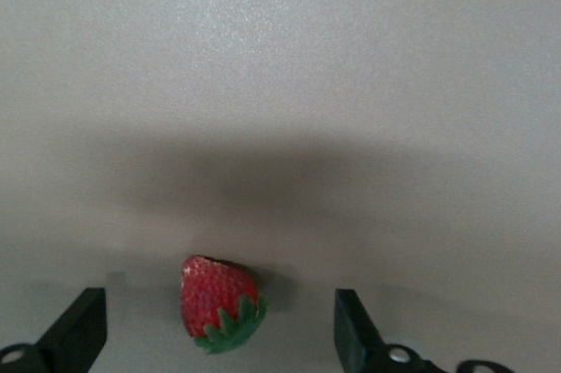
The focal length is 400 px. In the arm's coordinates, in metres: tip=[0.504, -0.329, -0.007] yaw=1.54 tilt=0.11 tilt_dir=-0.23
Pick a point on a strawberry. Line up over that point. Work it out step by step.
Strawberry: at (223, 305)
Where the gripper would land: (221, 298)
Gap right in the picture ≈ 0.003 m
Gap up in the picture ≈ 0.010 m
Picture right, in the arm's axes = (cos(yaw), sin(yaw)) = (cos(1.54), sin(1.54)) = (0.031, 1.000)
Picture up, in the arm's axes = (-sin(yaw), cos(yaw)) = (-1.000, 0.031)
Move = gap right · picture right + gap up · picture up = 0.003 · (0.031, 1.000) + 0.010 · (-1.000, 0.031) = (-0.010, 0.003) m
Goal = tip + move = (0.504, -0.329) + (-0.010, 0.003) = (0.494, -0.326) m
Distance to move = √((-0.010)² + 0.003²) = 0.010 m
Lined up before moving (within 0.02 m)? 0.010 < 0.02, so yes
